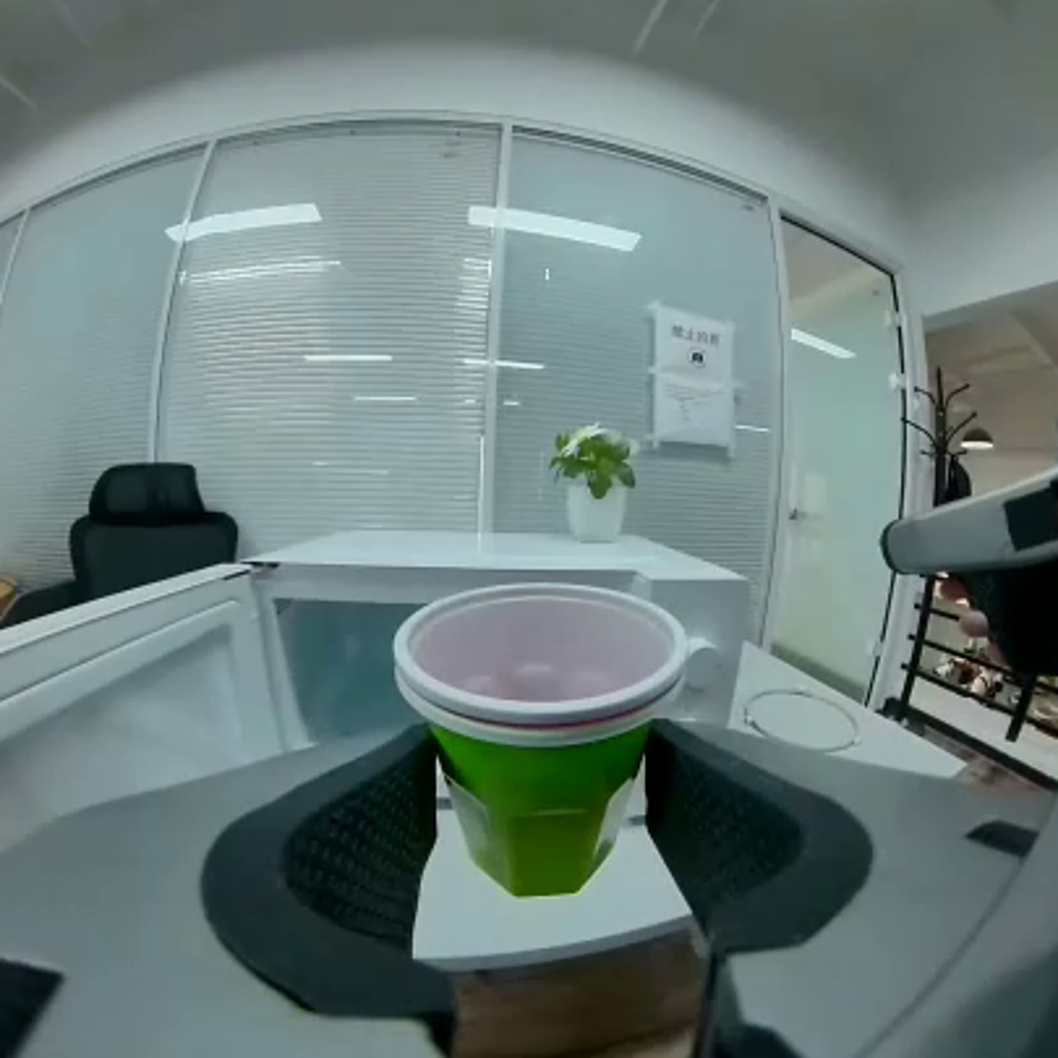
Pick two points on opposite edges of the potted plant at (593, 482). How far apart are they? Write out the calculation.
True span ≈ 8.0 cm
Edges: (567, 485), (632, 479)
Span in the image = sqrt((632 - 567)^2 + (485 - 479)^2) = 65 px
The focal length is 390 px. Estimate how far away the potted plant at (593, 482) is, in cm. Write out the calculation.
Depth = focal length * true span / span in the image = 390 * 8.0 / 65 = 48.0 cm
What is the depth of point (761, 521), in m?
1.472
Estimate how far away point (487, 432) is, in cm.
120.5
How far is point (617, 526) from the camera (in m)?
0.508
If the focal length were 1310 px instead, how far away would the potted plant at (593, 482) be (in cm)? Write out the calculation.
Depth = focal length * true span / span in the image = 1310 * 8.0 / 65 = 161.2 cm
